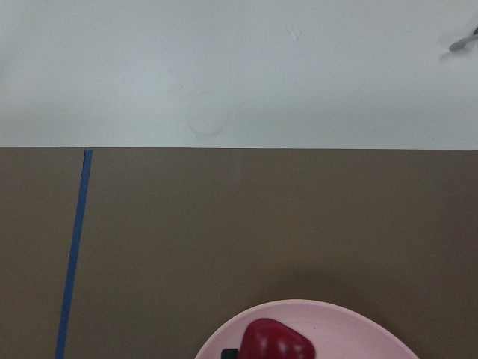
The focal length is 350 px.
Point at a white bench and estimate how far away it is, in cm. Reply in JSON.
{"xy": [239, 67], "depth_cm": 44.7}
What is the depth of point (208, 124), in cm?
44.6
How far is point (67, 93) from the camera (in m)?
0.526
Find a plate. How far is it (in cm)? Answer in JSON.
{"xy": [351, 330], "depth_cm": 25.8}
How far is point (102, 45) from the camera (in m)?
0.521
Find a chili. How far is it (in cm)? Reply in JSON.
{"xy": [274, 340], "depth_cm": 25.5}
